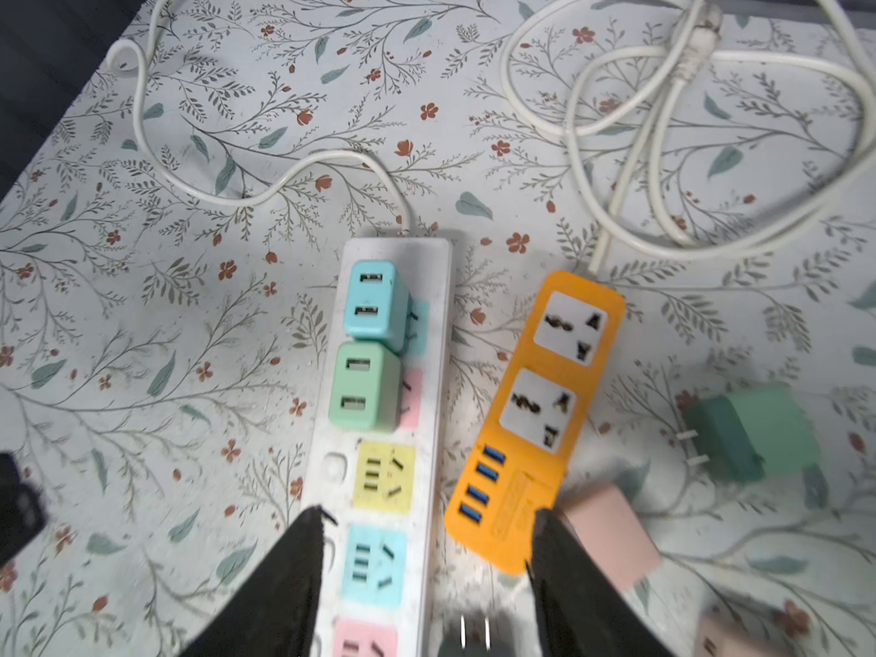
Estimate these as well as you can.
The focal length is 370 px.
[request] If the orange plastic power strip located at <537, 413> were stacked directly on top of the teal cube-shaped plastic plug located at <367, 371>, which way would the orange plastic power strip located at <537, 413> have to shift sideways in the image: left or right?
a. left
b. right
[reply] a.
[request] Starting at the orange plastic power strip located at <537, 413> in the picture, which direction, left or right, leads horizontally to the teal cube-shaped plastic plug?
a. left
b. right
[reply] a.
